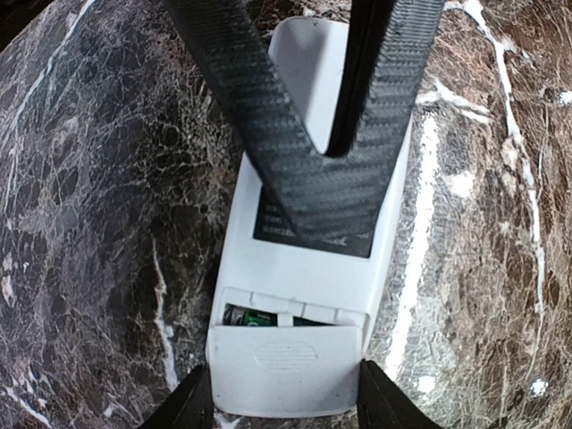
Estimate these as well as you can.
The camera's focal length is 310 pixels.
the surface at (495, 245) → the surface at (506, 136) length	2.0 in
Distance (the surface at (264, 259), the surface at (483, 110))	4.6 in
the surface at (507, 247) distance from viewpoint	4.2 in
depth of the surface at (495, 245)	4.3 in
